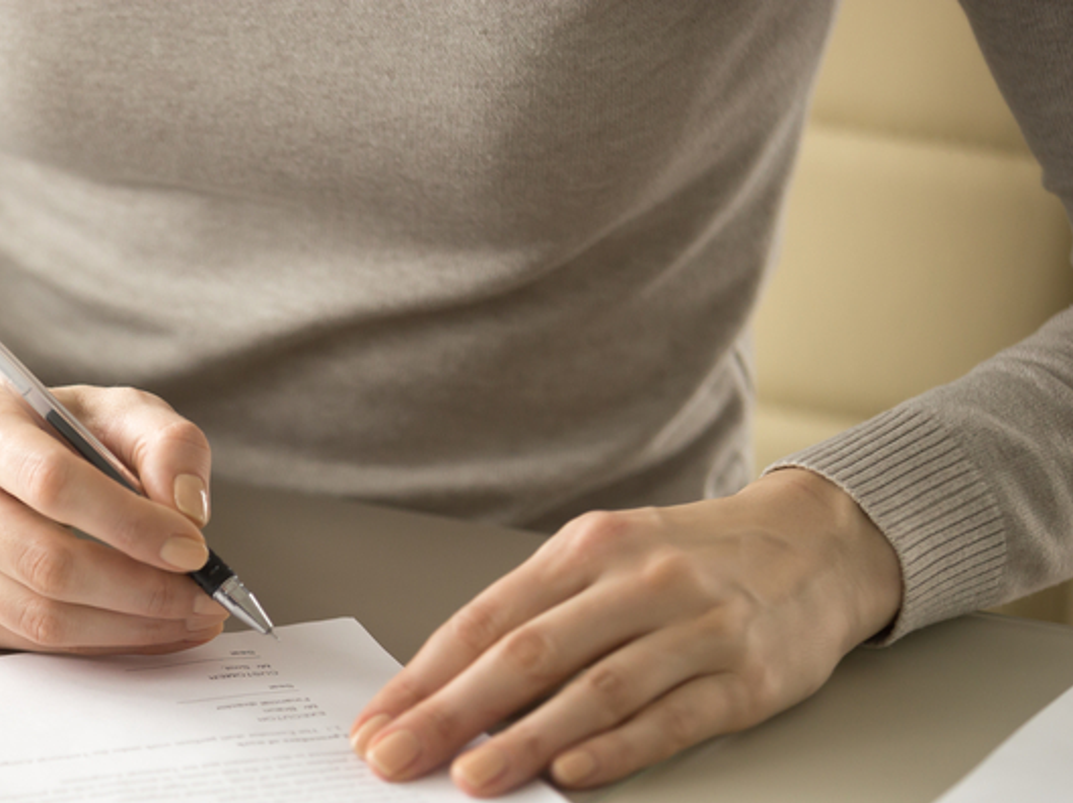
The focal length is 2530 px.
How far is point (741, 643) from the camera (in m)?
0.742
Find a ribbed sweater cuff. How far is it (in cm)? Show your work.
Pixel: (919, 512)
Endpoints: (865, 422), (978, 607)
Size in the image = sqrt((978 - 865)**2 + (607 - 422)**2) = 217 px
Physical size ~ 6.9 cm
Distance = focal length * physical size / size in the image = 2530 * 6.9 / 217 = 80.4 cm
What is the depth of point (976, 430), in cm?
82.2
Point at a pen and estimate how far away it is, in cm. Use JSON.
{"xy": [88, 451], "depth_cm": 80.8}
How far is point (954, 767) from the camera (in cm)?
72.5
